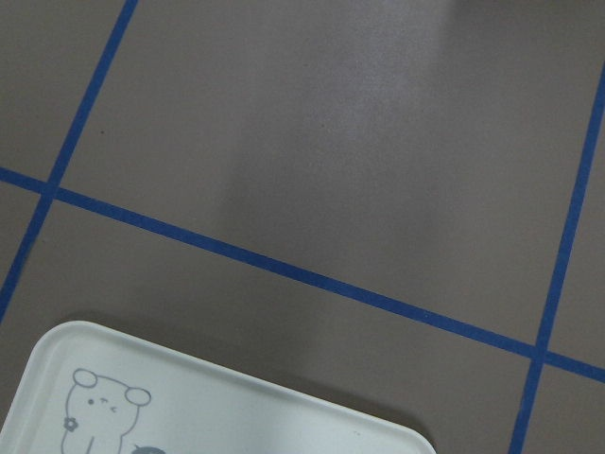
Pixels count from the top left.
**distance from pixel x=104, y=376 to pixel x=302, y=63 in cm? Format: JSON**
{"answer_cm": 29.1}

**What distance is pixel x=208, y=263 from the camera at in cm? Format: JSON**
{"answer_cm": 34.0}

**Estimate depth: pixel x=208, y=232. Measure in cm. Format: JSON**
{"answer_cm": 34.4}

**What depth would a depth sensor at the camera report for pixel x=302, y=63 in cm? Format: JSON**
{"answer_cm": 36.5}

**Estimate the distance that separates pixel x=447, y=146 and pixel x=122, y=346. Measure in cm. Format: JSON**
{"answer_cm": 30.1}

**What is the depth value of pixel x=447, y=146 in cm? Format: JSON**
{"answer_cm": 36.1}

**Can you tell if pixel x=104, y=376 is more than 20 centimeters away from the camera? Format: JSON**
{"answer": true}

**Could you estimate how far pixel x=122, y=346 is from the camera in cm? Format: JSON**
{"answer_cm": 32.7}

